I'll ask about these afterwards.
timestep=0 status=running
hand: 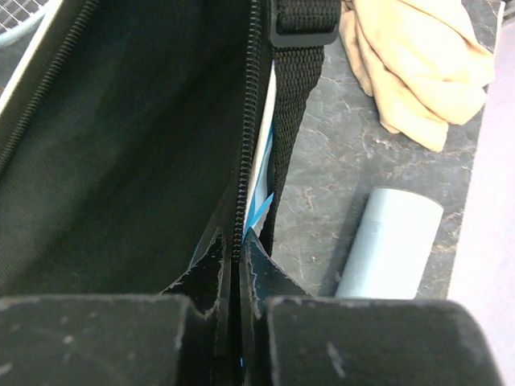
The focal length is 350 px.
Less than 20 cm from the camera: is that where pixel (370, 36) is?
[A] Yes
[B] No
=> B
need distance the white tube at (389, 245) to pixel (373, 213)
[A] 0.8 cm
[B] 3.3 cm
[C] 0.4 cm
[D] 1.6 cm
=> B
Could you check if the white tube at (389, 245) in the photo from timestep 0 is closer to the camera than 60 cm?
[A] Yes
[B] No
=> A
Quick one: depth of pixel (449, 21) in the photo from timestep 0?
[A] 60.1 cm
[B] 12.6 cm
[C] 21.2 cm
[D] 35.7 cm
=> D
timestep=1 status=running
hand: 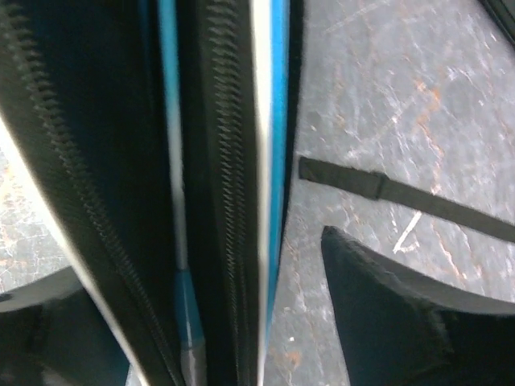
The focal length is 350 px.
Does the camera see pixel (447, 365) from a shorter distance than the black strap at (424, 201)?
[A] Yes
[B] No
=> A
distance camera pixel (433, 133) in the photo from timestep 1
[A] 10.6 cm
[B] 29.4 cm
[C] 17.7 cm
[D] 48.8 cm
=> B
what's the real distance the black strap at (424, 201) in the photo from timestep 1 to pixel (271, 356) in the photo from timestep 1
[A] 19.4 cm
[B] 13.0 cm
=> A
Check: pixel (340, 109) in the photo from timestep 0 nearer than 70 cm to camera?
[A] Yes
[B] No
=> A
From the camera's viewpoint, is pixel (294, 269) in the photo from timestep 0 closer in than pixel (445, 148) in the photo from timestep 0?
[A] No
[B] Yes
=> B
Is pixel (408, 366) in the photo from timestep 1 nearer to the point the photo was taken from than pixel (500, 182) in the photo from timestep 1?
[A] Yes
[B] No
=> A
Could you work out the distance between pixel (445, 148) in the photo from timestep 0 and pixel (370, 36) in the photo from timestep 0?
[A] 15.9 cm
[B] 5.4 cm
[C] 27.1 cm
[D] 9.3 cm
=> A
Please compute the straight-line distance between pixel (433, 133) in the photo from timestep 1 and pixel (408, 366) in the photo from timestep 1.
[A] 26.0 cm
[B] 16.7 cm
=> A
